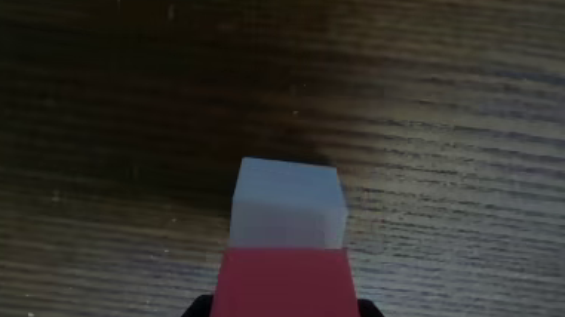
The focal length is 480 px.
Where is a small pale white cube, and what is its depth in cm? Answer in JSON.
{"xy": [291, 211], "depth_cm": 11.0}
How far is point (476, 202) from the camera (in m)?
0.135
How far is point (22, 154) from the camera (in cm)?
13.2
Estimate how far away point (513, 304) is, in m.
0.145
